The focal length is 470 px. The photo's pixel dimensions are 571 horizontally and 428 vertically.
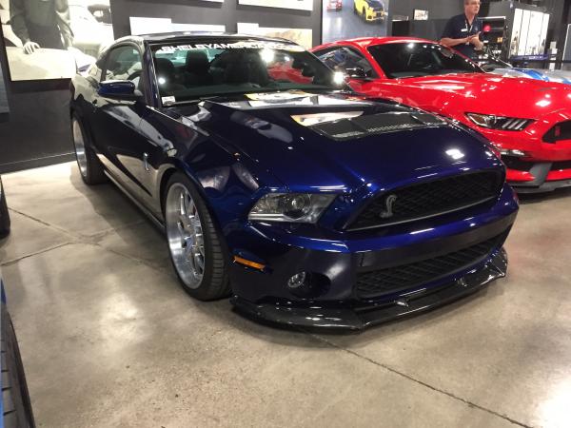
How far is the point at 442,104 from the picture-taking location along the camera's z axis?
12.7ft

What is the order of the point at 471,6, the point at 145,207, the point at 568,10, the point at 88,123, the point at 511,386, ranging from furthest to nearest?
1. the point at 568,10
2. the point at 471,6
3. the point at 88,123
4. the point at 145,207
5. the point at 511,386

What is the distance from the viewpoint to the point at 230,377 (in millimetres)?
1832

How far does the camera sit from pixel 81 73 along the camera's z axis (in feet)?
14.3

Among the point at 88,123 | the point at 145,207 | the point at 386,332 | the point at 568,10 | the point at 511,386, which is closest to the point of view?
the point at 511,386

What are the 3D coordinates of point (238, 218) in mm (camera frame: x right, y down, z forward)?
(-188, 17, 1886)

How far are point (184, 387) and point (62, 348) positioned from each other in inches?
25.1

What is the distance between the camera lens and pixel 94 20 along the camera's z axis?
5.59 meters

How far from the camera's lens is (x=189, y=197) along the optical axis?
229 cm

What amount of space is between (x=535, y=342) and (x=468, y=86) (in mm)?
2514

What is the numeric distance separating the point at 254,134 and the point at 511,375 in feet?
4.66

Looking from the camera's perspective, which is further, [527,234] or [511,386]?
[527,234]

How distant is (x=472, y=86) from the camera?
390cm

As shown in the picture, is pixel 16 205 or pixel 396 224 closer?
pixel 396 224

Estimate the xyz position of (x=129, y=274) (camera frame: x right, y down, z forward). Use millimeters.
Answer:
(-885, 344, 2691)

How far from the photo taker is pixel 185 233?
2.44 metres

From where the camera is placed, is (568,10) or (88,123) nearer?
(88,123)

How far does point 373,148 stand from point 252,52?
1492mm

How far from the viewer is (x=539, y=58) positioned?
33.3ft

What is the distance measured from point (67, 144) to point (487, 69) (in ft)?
16.7

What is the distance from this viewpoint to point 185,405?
1.69m

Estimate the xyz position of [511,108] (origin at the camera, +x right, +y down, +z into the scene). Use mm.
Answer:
(1707, -794, 3572)

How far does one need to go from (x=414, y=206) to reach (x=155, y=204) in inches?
57.0
